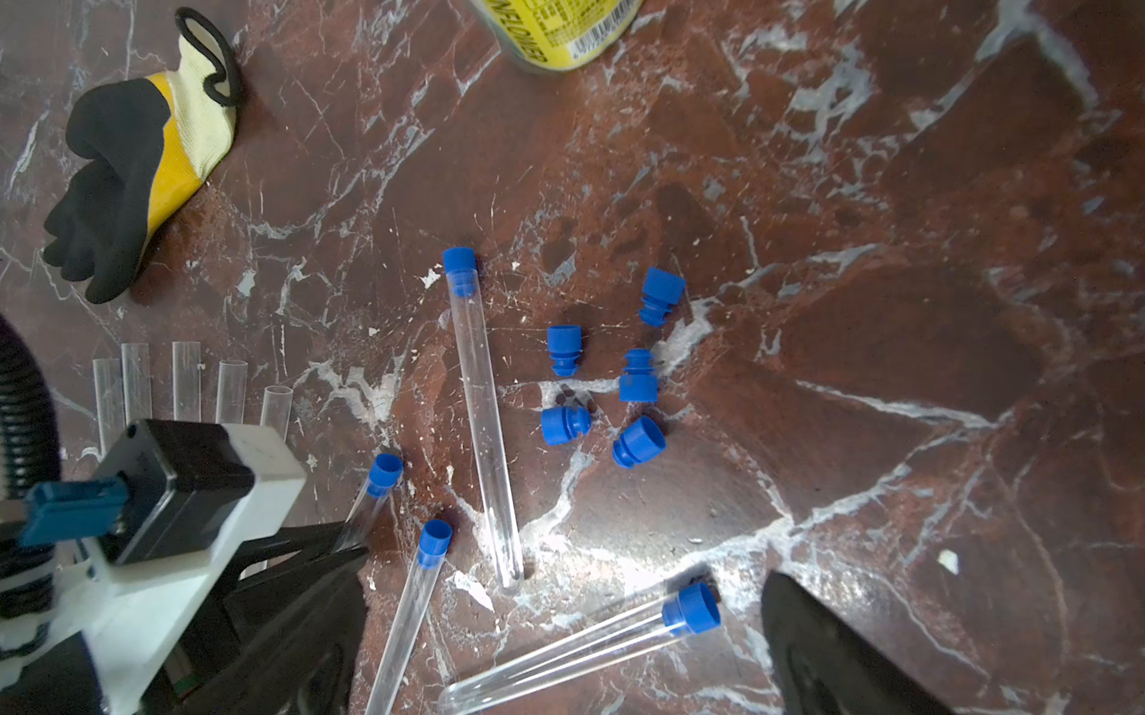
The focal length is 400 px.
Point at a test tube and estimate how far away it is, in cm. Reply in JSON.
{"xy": [459, 261], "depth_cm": 19.6}
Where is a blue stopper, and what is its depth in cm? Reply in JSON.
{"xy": [641, 443], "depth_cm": 16.3}
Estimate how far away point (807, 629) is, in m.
0.077
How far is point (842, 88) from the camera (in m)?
0.145
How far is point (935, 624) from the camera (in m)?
0.142
